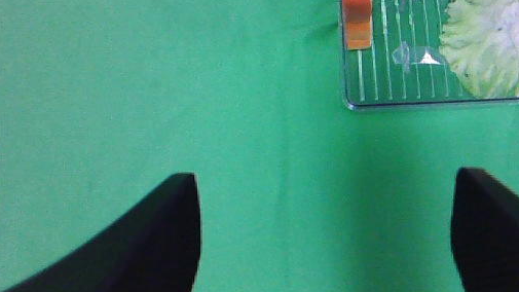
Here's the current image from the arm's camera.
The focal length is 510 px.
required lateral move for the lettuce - Right
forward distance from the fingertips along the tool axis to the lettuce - 0.250 metres
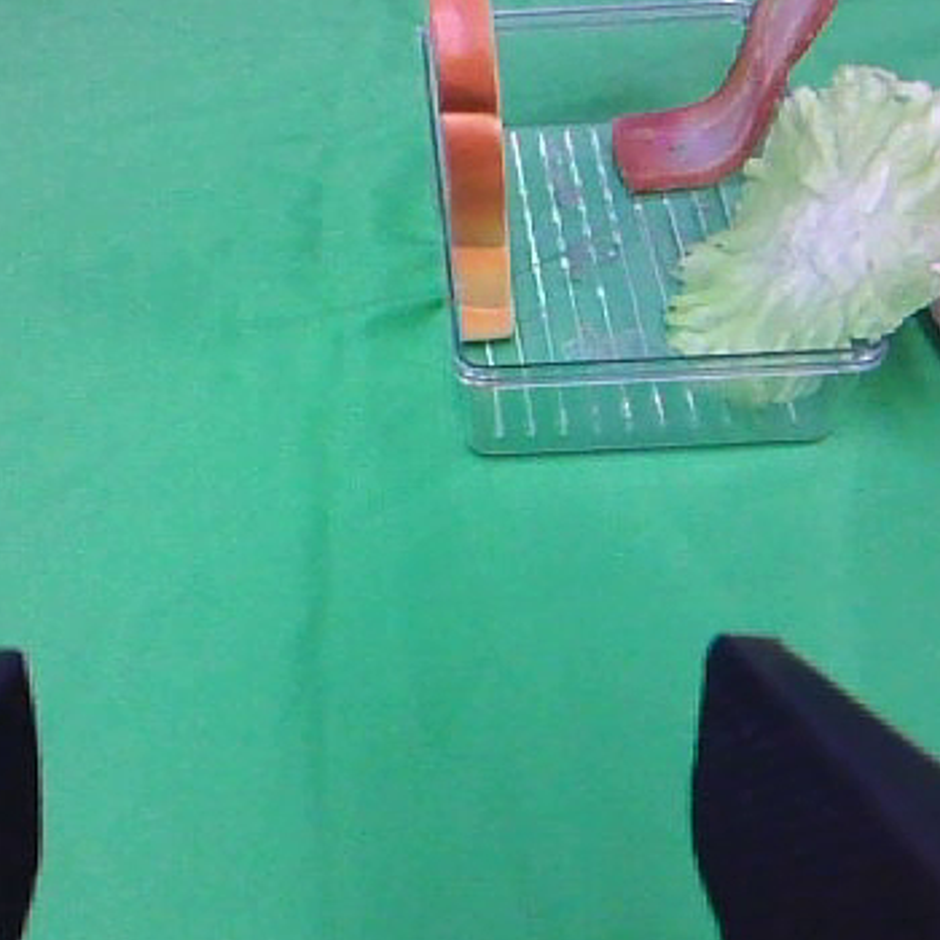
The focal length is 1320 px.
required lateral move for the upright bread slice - Right
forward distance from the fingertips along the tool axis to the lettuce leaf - 0.327 metres
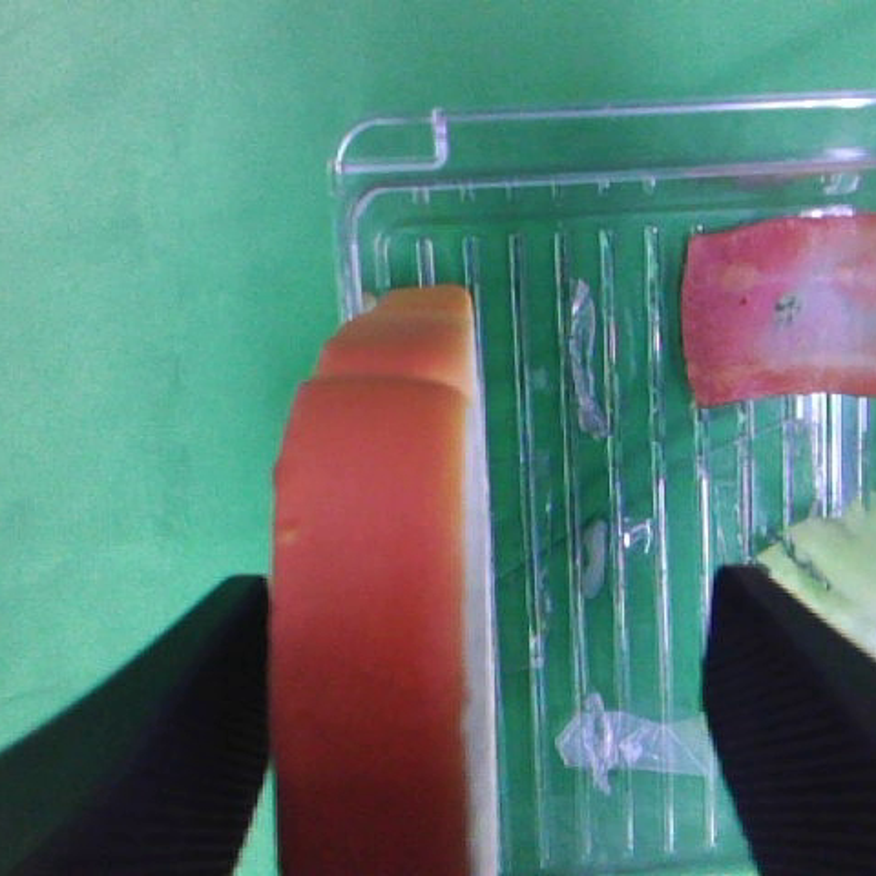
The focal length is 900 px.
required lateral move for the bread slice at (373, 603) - Left
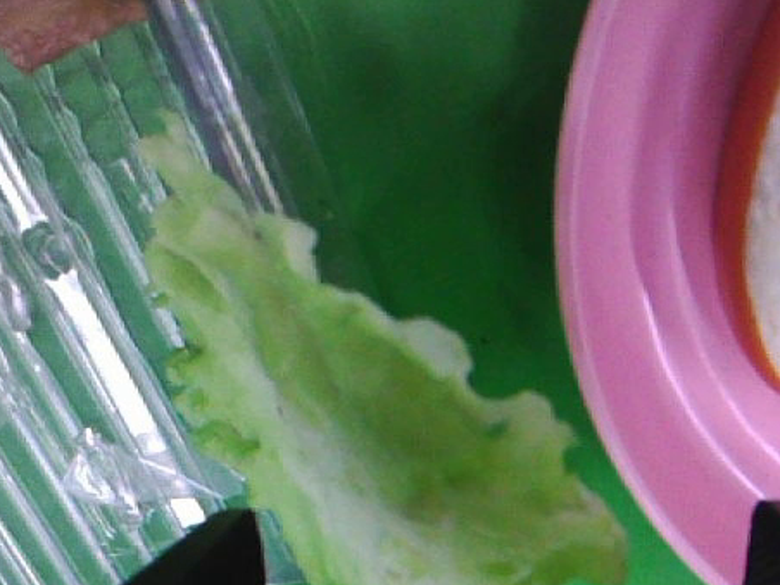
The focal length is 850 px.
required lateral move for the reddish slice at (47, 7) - Left
